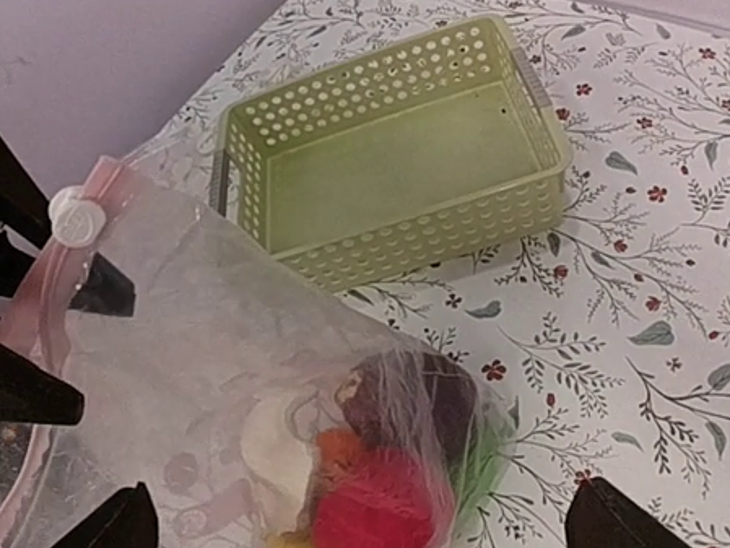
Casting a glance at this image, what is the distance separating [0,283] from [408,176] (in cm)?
39.4

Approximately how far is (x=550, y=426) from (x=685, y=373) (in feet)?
0.34

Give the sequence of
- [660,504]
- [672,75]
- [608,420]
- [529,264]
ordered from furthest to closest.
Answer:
1. [672,75]
2. [529,264]
3. [608,420]
4. [660,504]

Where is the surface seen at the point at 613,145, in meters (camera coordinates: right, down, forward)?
(0.223, -0.112, 0.452)

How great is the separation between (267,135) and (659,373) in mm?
436

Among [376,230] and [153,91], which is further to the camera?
[153,91]

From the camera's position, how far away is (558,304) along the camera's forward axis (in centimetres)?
40.3

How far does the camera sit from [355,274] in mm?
454

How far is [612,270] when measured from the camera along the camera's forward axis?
40.0cm

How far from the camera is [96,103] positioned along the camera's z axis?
678 mm

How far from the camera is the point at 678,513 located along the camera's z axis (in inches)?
11.79

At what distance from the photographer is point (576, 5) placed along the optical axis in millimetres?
558

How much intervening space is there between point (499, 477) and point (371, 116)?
0.38 metres

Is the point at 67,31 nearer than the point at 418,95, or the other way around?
the point at 418,95

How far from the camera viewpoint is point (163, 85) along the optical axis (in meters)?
0.75

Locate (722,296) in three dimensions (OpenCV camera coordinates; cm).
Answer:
(26.6, 2.1, 35.5)

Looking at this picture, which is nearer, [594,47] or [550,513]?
[550,513]

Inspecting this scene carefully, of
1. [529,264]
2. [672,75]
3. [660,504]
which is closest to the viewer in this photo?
[660,504]

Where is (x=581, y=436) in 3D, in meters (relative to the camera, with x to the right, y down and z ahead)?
(0.148, 0.113, 0.350)

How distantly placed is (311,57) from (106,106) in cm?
29.8

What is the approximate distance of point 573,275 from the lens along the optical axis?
0.41 m

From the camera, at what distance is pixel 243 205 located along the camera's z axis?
0.50 m

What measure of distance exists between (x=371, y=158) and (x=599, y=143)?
8.66 inches
